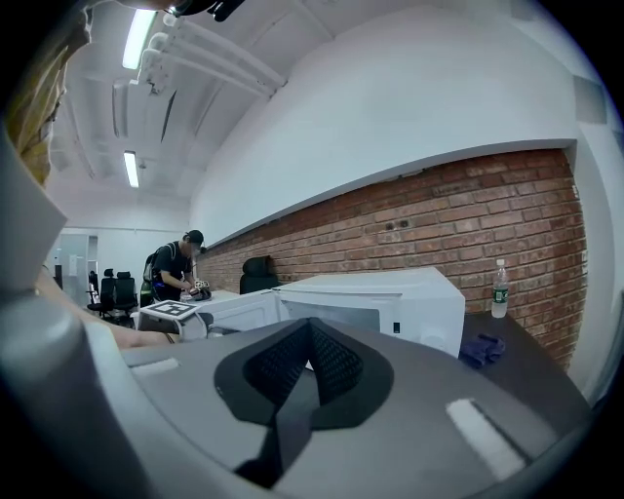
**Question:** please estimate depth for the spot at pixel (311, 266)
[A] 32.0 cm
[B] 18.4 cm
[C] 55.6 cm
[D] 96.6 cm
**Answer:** D

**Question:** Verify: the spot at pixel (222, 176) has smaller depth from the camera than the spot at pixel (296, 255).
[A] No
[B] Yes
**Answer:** A

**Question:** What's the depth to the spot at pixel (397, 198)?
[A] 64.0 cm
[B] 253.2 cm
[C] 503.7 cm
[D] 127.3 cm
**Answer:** A

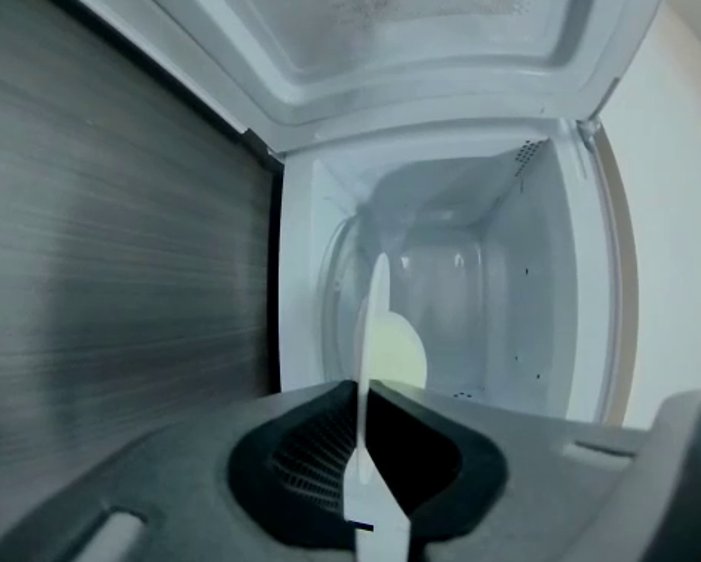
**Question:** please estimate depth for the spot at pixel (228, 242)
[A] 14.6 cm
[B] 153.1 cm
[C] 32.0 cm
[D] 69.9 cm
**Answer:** A

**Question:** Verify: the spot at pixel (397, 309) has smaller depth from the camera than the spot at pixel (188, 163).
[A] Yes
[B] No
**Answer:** B

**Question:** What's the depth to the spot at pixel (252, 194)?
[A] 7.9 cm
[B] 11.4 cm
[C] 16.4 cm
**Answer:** C

